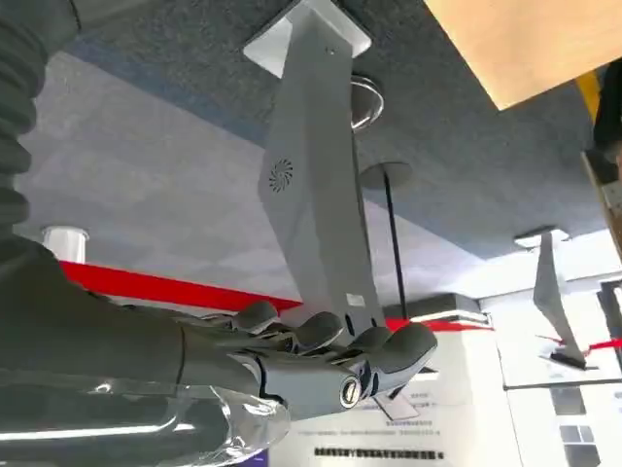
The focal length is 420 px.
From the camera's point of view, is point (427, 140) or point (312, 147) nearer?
point (312, 147)

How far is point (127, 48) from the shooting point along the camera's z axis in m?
1.30

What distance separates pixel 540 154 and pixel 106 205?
226.4 centimetres

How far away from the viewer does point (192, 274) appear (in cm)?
341.4

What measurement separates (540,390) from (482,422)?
98.3 centimetres

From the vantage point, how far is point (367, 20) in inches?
50.02

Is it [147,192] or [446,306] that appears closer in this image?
[147,192]

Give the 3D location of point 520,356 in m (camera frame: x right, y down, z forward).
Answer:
(2.542, 1.495, 5.075)

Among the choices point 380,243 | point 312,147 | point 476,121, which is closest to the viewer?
point 312,147

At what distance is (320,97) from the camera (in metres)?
1.15

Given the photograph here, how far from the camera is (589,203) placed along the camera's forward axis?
2770 millimetres

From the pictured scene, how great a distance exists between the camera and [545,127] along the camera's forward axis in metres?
1.90

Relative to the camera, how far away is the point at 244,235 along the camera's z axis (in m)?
2.77

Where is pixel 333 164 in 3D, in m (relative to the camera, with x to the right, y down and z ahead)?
(0.061, -0.182, 1.122)

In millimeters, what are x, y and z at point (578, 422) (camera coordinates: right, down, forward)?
(2997, 2119, 4656)

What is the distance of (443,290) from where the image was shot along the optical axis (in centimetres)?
477.1

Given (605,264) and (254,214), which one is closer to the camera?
(254,214)

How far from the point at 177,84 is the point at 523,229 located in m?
2.65

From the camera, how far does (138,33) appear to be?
4.104ft

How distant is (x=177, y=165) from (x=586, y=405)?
5091 millimetres

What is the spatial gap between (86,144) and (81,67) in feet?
1.45

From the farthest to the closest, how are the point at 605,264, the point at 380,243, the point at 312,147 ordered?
the point at 605,264
the point at 380,243
the point at 312,147

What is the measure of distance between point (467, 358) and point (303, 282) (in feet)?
14.12
